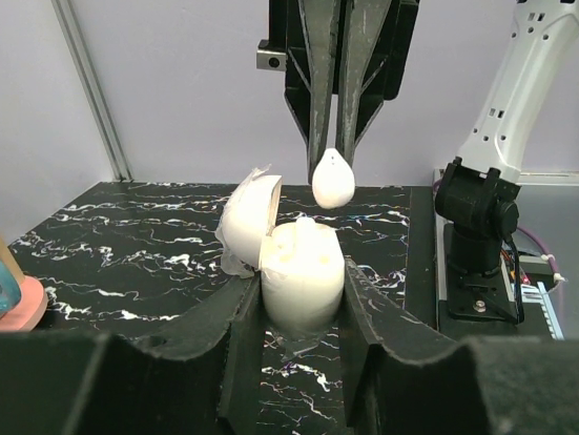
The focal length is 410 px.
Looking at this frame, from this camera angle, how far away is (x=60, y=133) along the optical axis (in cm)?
86.0

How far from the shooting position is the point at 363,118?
20.3 cm

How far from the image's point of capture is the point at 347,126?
16.0 centimetres

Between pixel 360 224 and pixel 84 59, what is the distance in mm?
680

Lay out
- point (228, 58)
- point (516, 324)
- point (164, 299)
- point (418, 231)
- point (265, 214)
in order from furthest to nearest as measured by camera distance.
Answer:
point (228, 58) > point (418, 231) > point (164, 299) > point (516, 324) > point (265, 214)

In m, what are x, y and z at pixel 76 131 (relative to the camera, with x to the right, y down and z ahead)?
(-0.461, -0.185, 0.898)

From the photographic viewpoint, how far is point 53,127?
843mm

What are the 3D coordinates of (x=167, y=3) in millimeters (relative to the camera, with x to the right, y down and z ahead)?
(-230, -405, 777)

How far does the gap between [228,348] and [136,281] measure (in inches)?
23.42

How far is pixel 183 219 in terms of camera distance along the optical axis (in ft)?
2.510

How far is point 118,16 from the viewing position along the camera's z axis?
0.817 meters

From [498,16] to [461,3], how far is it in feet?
0.210

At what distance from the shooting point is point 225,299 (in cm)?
10.3

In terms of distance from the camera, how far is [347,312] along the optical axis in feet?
0.309

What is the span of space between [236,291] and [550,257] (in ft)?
1.838

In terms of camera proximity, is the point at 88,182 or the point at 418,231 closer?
the point at 418,231

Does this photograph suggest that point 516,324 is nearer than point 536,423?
No

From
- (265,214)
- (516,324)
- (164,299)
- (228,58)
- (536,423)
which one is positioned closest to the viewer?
(536,423)

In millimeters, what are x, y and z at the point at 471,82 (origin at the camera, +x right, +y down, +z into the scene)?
(326, -242, 716)

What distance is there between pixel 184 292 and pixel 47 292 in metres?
0.216

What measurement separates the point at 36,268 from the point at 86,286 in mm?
127

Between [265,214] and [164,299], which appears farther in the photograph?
[164,299]

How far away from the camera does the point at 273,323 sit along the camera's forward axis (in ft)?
0.381
